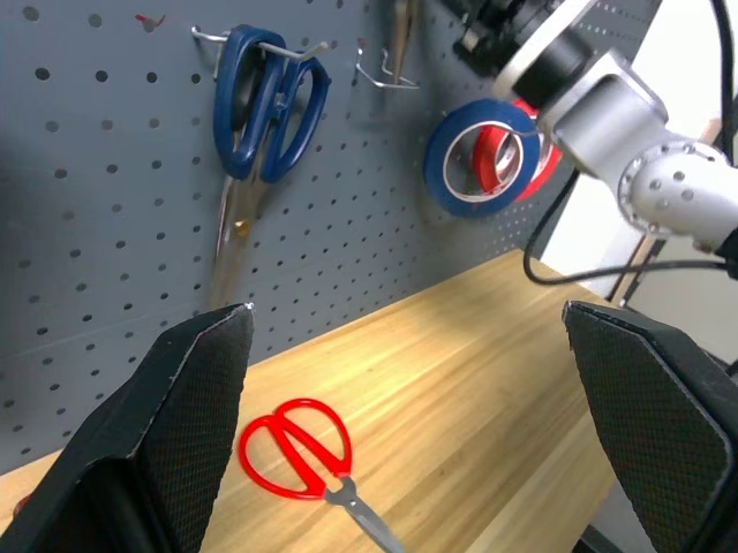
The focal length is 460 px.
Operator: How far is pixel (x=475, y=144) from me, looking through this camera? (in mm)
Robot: Approx. 457 millimeters.
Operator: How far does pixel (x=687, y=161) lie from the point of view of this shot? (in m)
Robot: Approx. 0.251 meters.
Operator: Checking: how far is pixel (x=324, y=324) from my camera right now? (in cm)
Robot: Approx. 47.5 centimeters.
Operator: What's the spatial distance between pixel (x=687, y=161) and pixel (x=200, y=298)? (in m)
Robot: Approx. 0.327 meters.
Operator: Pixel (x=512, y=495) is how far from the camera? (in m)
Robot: Approx. 0.375 meters.
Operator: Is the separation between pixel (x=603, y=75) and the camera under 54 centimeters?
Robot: Yes.
